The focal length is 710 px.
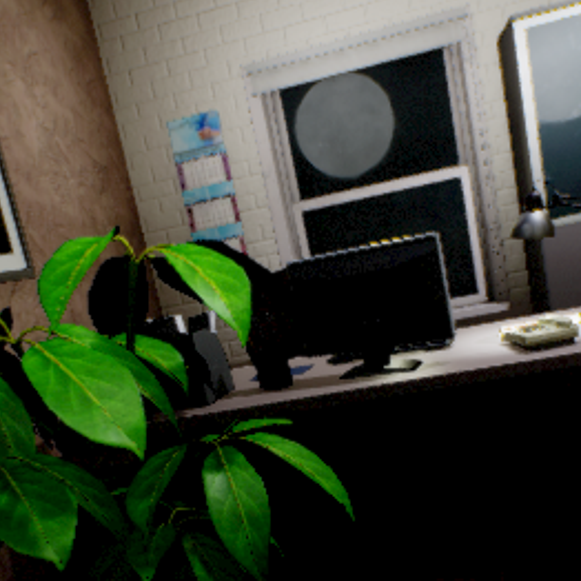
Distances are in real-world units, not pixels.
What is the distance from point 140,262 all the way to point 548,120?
2709 millimetres

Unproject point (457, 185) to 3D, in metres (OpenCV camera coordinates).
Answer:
(1.03, -0.61, 4.58)

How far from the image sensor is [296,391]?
7.79 ft

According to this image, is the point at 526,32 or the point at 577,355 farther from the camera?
the point at 526,32

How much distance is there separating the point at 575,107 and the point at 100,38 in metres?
2.84

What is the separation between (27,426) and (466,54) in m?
3.51

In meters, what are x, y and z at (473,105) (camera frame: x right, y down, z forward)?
(1.06, -1.03, 4.39)

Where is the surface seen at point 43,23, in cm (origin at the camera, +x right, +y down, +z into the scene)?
(-131, -136, 396)

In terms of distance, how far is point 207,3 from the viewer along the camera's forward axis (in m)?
4.58

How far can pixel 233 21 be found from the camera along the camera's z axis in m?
4.57

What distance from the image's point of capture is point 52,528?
4.80ft

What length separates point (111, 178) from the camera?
4.44m

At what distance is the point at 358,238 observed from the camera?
470cm

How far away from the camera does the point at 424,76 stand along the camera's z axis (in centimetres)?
461

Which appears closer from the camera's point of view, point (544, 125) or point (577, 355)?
point (577, 355)

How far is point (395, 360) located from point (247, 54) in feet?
9.08

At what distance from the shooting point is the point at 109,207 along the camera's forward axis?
14.1 ft

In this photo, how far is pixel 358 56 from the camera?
444cm

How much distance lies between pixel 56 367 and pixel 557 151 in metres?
3.11

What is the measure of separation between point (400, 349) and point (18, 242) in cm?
174
